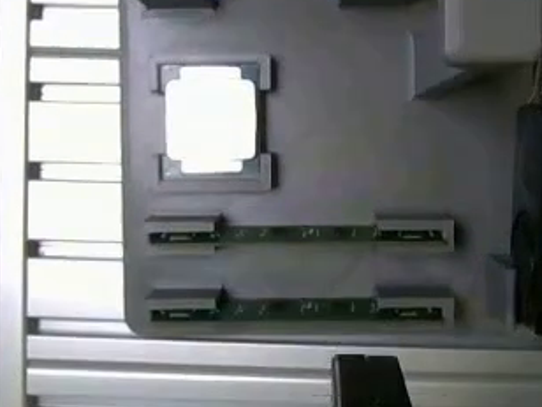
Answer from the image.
Depth reading at the slatted table at [76, 365]? Measure in mm. Digits only.
365
So is the spot at [527, 393] further from the camera than 200 mm, would you say?
Yes.
How far is the ram at [298, 309] from where the picture was taken? Measure in mm. Digits only.
342
What is the depth value of the grey holder at [331, 152]? Measure in mm. Digits only.
335
distance camera the spot at [51, 207]
Measure in mm. Digits only.
358
